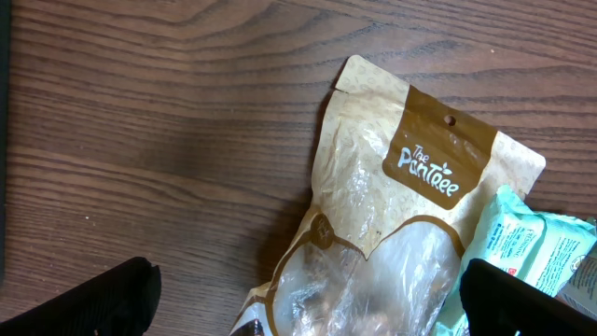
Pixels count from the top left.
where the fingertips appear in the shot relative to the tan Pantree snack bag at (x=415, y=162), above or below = Below
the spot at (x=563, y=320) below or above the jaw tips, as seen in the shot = Below
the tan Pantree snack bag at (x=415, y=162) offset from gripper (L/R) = Right: 0.070 metres
